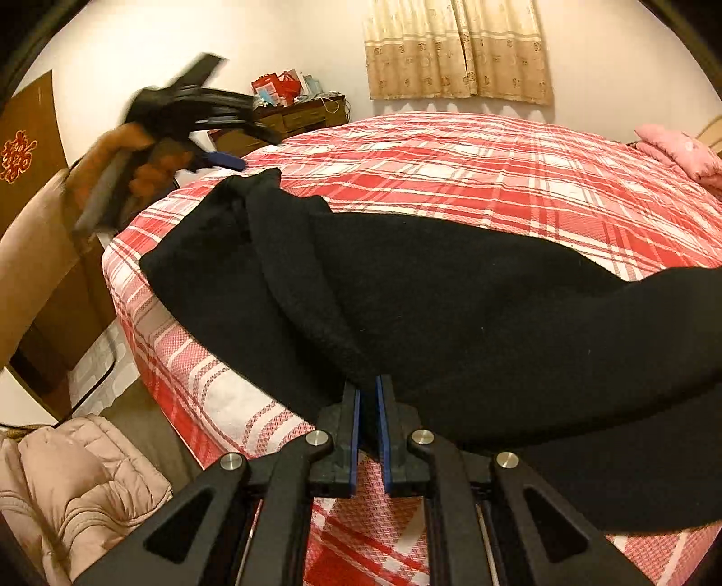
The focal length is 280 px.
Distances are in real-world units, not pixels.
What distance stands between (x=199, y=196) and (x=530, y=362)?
54.1 cm

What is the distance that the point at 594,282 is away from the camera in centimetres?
12.7

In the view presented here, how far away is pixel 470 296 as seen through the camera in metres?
0.141

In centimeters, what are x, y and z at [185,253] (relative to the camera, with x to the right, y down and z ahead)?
(-19.7, -6.2, 25.5)

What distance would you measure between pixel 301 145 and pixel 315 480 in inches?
28.72

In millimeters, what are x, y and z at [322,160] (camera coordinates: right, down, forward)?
(-74, -270, 445)

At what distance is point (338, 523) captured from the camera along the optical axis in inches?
3.61

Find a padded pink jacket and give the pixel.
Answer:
(77, 487)

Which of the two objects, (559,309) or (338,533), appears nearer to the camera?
(338,533)

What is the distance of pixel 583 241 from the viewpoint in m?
0.159

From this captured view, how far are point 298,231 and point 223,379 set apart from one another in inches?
4.84

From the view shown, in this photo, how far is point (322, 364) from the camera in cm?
14.5

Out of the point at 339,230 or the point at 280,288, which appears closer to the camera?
the point at 280,288

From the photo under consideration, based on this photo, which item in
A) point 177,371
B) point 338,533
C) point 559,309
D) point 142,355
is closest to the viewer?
point 338,533

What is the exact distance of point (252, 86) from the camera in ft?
5.786

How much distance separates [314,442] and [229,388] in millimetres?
101

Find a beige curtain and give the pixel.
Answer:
(456,50)

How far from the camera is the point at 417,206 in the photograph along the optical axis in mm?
233

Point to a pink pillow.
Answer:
[682,151]

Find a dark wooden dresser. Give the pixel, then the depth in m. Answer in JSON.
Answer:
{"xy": [293, 120], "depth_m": 1.767}

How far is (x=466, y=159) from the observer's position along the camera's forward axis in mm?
342
